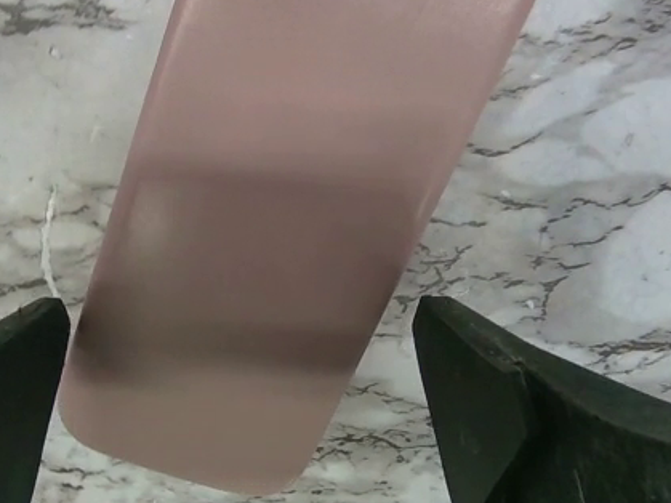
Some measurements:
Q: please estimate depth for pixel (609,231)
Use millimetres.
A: Around 182 millimetres
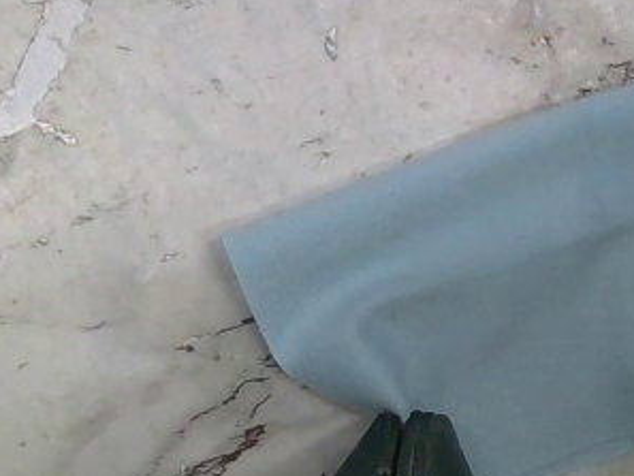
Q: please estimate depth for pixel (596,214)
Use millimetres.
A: Around 152 millimetres
